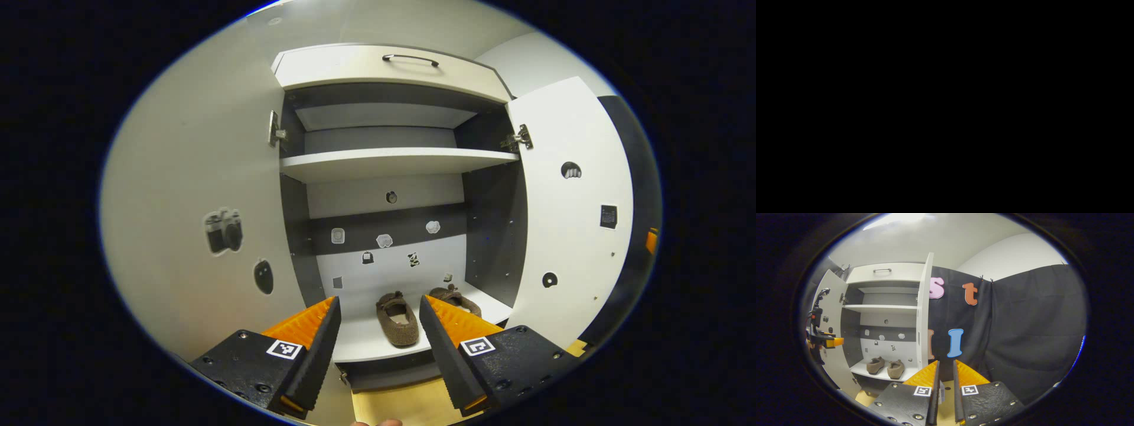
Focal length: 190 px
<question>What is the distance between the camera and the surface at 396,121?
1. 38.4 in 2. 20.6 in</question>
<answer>2</answer>
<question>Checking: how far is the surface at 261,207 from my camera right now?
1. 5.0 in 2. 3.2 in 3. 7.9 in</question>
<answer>3</answer>
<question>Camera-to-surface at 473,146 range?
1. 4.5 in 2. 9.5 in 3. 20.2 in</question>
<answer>3</answer>
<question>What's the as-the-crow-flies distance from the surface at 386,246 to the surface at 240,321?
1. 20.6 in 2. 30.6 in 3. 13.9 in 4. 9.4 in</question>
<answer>1</answer>
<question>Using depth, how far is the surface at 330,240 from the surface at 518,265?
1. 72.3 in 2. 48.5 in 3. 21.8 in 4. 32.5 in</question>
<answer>3</answer>
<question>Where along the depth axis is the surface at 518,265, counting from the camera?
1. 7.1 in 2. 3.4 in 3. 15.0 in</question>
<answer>3</answer>
